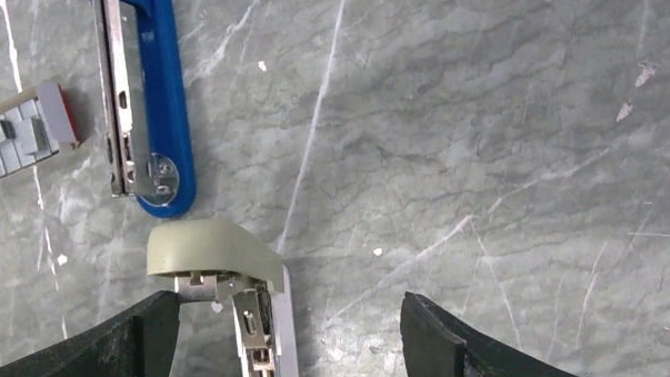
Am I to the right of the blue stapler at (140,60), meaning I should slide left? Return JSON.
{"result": true}
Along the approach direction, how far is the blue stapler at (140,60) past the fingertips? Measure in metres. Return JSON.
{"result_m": 0.145}
